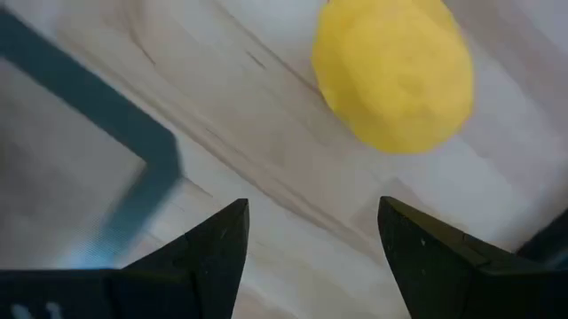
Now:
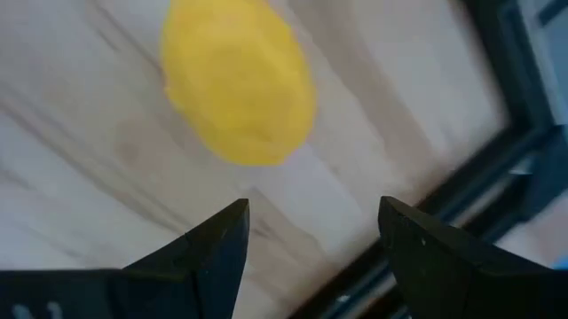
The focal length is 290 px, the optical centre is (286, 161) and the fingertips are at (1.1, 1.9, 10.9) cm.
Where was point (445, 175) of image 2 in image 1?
out of view
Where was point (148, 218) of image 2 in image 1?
[296, 213]
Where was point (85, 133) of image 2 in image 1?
[238, 140]
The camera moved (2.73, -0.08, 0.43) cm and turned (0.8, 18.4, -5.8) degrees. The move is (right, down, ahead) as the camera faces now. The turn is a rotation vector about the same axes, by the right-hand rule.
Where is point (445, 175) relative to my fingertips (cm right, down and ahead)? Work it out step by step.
Same point in image 1: out of view, so can't triangulate
Estimated depth ≈ 23.7 cm
Right of the camera = (x - centre x) × depth / focal length = (445 - 286) × 23.7 / 290 = 13.0 cm
Down from the camera = (y - centre y) × depth / focal length = (175 - 161) × 23.7 / 290 = 1.1 cm
From the fingertips = (right, down, depth) - fingertips = (13.0, 1.1, 23.7) - (1.1, 1.9, 10.9) = (11.9, -0.8, 12.8) cm
Is that point where the fingertips would close? no
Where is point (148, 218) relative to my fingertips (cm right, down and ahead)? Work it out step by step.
Same point in image 1: (296, 213)
Lens distortion: small
With the camera's turn undone = (296, 213) rotated by (-0.8, -18.4, 5.8) degrees = (195, 216)
Parallax in x = 195 - 148 = 47 px
Pixels from centre = 195 - 286 = -91 px
Depth = (focal length × move right - pixels from centre × move ahead) / parallax = (290 × 2.73 - (-91) × 0.43) / 47 = (791.7 - (-39.13)) / 47 = 830.83 / 47 = 17.7 cm
Right of the camera = (x - centre x) × depth / focal length = (148 - 286) × 17.7 / 290 = -8.4 cm
Down from the camera = (y - centre y) × depth / focal length = (218 - 161) × 17.7 / 290 = 3.5 cm
From the fingertips = (right, down, depth) - fingertips = (-8.4, 3.5, 17.7) - (1.1, 1.9, 10.9) = (-9.5, 1.6, 6.8) cm
Is that point where the fingertips would close? no
